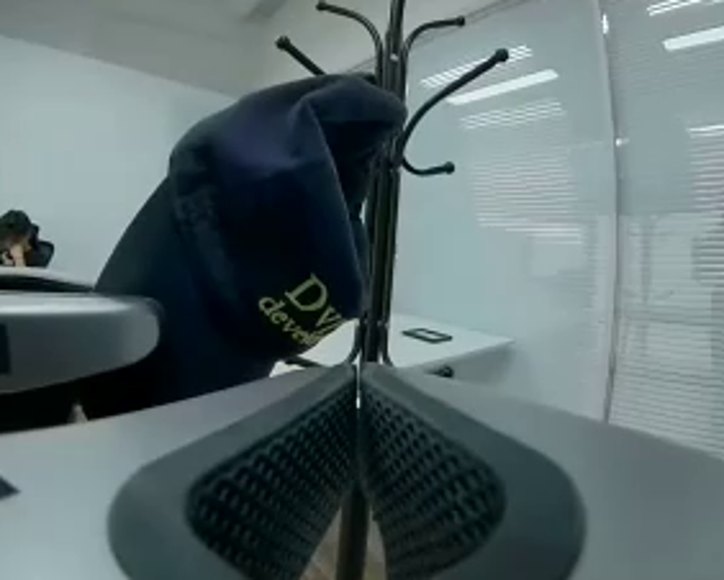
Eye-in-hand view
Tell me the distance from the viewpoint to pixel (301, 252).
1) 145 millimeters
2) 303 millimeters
1
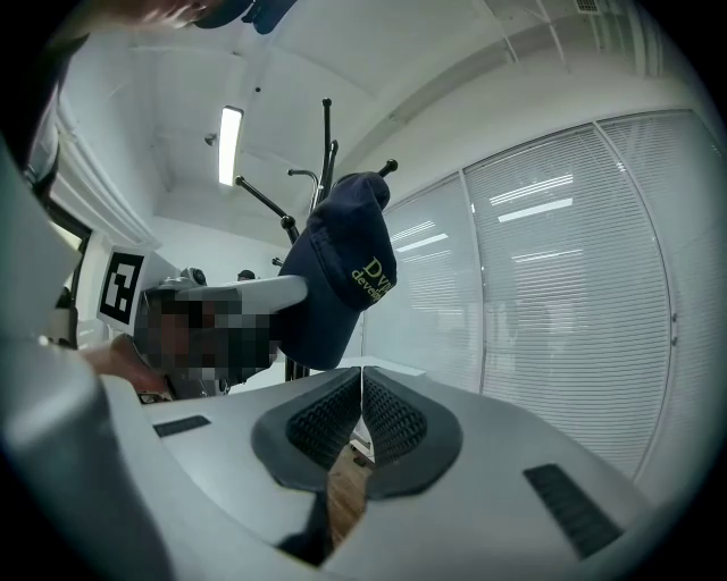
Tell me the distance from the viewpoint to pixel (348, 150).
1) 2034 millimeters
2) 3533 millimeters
1
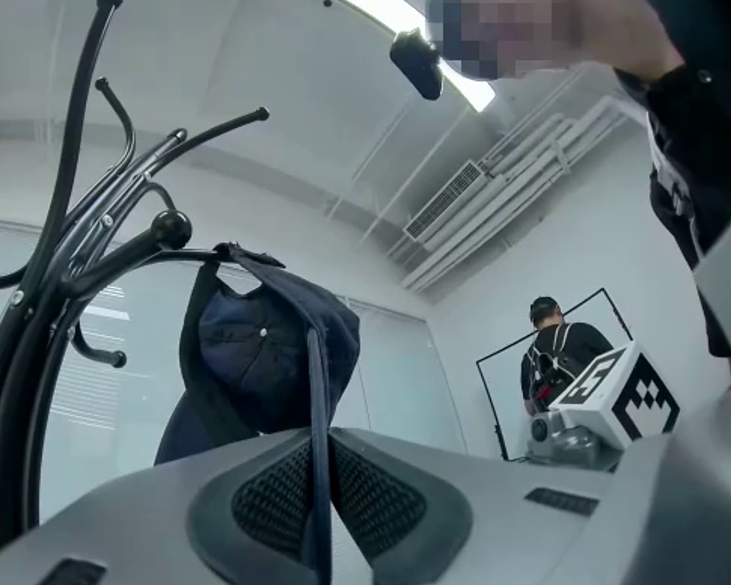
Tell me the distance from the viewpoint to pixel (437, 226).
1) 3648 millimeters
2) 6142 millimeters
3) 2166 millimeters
3
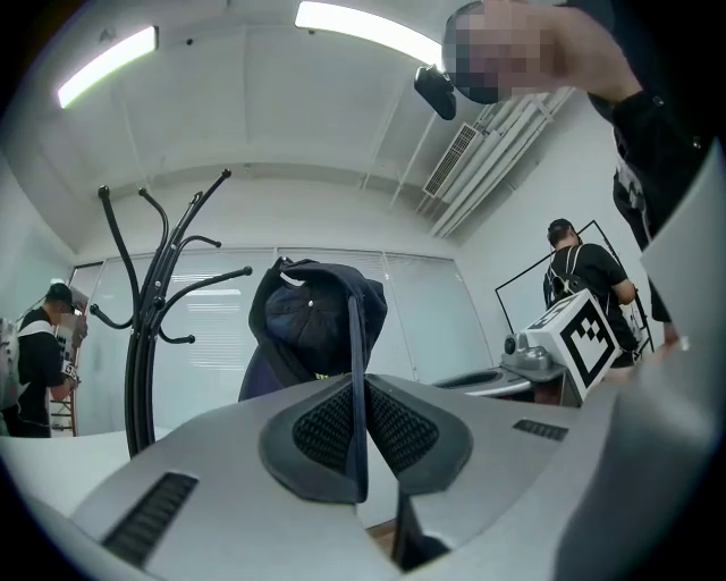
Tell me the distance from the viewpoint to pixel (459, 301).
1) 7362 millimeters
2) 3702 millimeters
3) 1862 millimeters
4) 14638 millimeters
3
